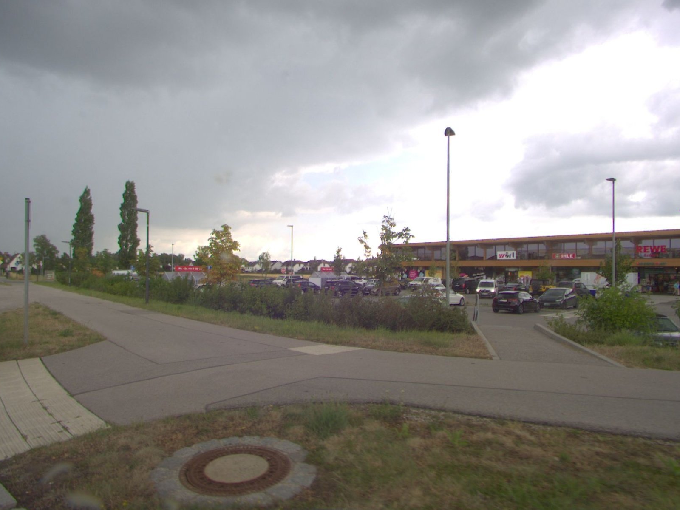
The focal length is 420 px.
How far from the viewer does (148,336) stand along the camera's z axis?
8.76m

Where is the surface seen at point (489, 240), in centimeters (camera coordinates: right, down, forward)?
(2648, -250, 7525)

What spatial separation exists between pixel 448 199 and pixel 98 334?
13700 millimetres

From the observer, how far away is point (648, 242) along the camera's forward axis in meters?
60.5

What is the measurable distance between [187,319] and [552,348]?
9.73m

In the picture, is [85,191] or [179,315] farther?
[85,191]

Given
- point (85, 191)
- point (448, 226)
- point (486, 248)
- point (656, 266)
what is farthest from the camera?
point (486, 248)

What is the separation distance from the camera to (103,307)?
16.6m

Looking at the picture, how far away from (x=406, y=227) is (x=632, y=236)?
5796 centimetres

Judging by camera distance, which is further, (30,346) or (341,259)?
(341,259)

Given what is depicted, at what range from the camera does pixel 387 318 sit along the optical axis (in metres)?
11.9

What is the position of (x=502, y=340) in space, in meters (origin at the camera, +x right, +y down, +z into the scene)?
(3.84, 1.94, 10.04)

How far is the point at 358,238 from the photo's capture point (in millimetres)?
15153

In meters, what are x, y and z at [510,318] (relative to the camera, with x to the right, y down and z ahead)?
(10.01, 3.61, 24.95)

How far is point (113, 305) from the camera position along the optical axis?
17.6 m

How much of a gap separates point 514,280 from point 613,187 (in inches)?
1934

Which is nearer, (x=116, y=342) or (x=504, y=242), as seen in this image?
(x=116, y=342)

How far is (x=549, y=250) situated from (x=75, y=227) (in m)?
79.0

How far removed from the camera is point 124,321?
37.4ft

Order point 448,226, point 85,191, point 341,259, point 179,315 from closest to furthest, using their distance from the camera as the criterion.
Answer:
point 179,315
point 448,226
point 341,259
point 85,191

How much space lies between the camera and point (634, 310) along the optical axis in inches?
453

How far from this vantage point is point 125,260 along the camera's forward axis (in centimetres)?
7310

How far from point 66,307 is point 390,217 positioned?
13.0m
